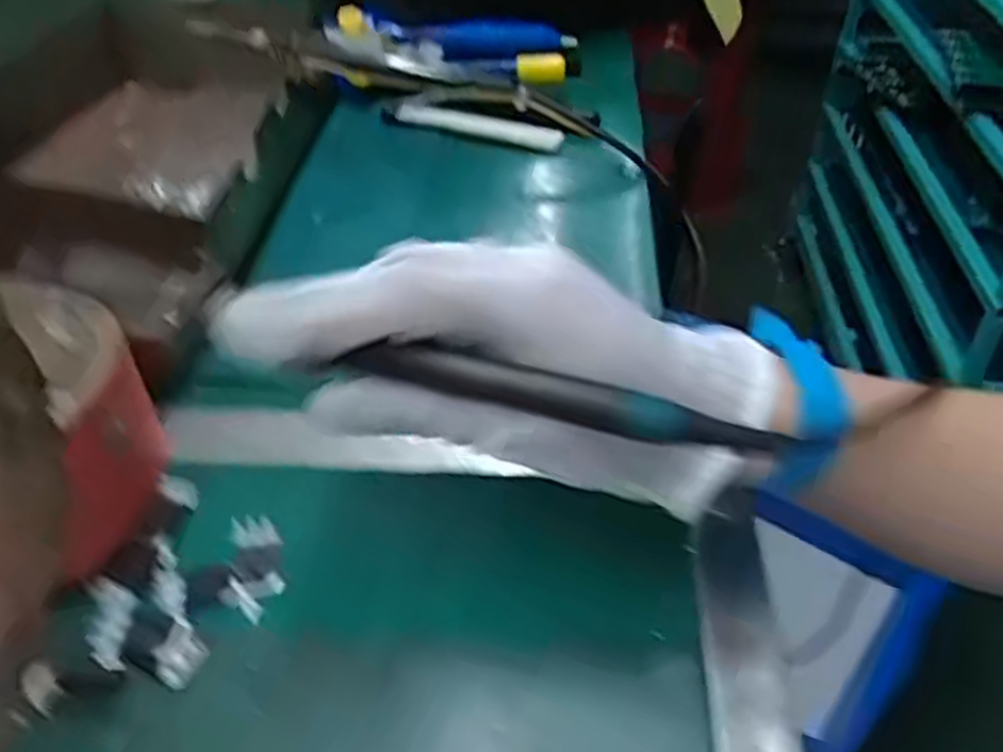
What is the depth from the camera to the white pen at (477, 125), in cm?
56.8
